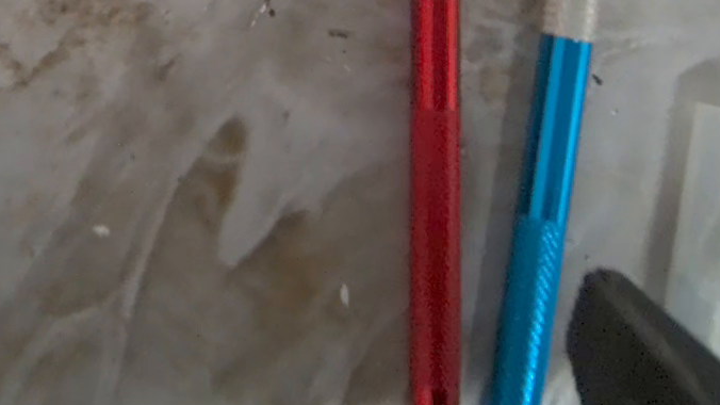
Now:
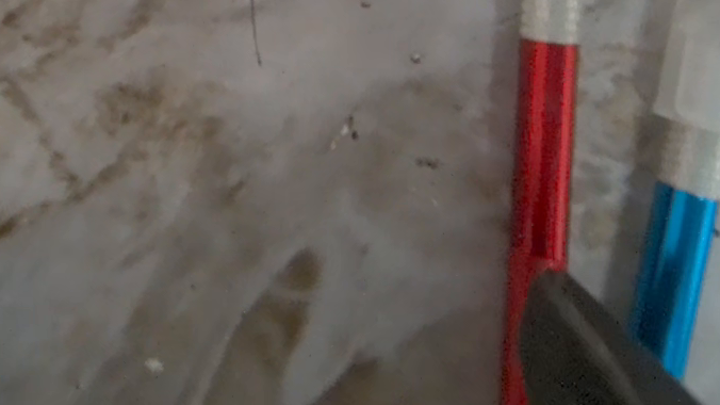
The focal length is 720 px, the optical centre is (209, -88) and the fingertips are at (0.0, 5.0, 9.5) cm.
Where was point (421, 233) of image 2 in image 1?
[337, 96]
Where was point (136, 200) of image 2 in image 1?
[77, 82]
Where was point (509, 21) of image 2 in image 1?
out of view
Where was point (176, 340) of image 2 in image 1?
[120, 206]
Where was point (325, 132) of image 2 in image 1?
[245, 11]
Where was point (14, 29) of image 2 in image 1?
out of view
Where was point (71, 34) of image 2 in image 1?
out of view
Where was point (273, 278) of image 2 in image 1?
[205, 145]
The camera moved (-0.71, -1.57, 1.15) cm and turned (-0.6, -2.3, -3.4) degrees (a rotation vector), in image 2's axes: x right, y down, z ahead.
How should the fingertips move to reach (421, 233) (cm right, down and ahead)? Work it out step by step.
In image 1: (337, 96)
Lens distortion: small
Corrected for the turn = (337, 96) rotated by (0.6, 2.3, 3.4) degrees = (356, 98)
Shift in y = 98 - 233 = -135 px
Pixels from centre = 98 - (-88) = 186 px
Depth = (focal length * move down - pixels from centre * move ahead) / shift = (720 * (-1.57) - 186 * 1.15) / (-135) = (-1130.4 - 213.9) / (-135) = -1344.3 / (-135) = 10.0 cm
Right of the camera ≈ 2.9 cm
Down from the camera ≈ 4.1 cm
Offset = (right, down, depth) - fingertips = (2.9, 4.1, 10.0) - (0.0, 5.0, 9.5) = (2.9, -0.9, 0.5) cm
Between the fingers? maybe
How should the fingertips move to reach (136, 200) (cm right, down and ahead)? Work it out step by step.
In image 1: (77, 82)
Lens distortion: small
Corrected for the turn = (77, 82) rotated by (0.6, 2.3, 3.4) degrees = (97, 66)
Shift in y = 66 - 200 = -134 px
Pixels from centre = 66 - (-88) = 154 px
Depth = (focal length * move down - pixels from centre * move ahead) / shift = (720 * (-1.57) - 154 * 1.15) / (-134) = (-1130.4 - 177.1) / (-134) = -1307.5 / (-134) = 9.8 cm
Right of the camera ≈ -1.0 cm
Down from the camera ≈ 3.7 cm
Offset = (right, down, depth) - fingertips = (-1.0, 3.7, 9.8) - (0.0, 5.0, 9.5) = (-1.0, -1.3, 0.3) cm
Between the fingers? maybe
